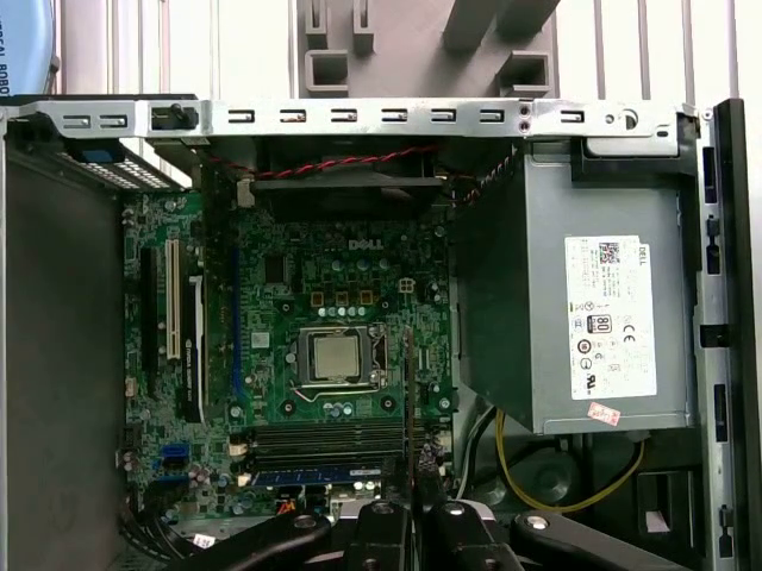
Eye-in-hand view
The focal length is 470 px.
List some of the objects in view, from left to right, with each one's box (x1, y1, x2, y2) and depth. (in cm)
green motherboard: [119, 193, 454, 522]; 35.4 cm
gray power supply: [457, 143, 694, 434]; 22.4 cm

